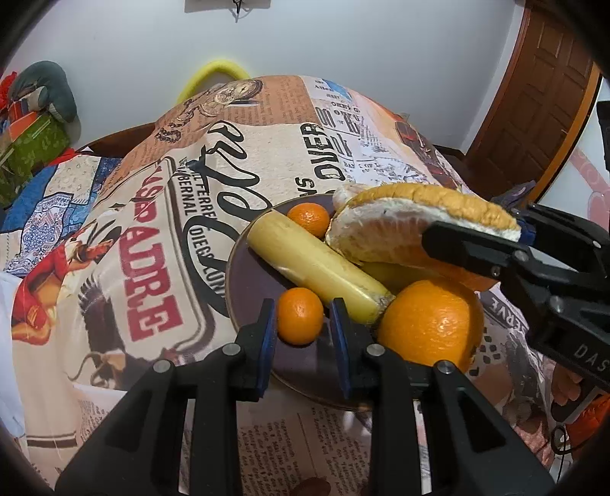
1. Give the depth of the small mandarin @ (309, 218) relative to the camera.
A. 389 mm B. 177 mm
B
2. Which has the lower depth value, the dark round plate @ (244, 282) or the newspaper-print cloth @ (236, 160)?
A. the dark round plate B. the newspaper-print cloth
A
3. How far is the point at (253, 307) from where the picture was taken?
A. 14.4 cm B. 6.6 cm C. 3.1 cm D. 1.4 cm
A
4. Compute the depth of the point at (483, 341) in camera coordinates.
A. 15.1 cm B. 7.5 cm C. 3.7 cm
A
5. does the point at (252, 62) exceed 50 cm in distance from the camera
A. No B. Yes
B
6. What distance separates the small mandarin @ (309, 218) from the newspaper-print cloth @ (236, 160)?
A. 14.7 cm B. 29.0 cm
A
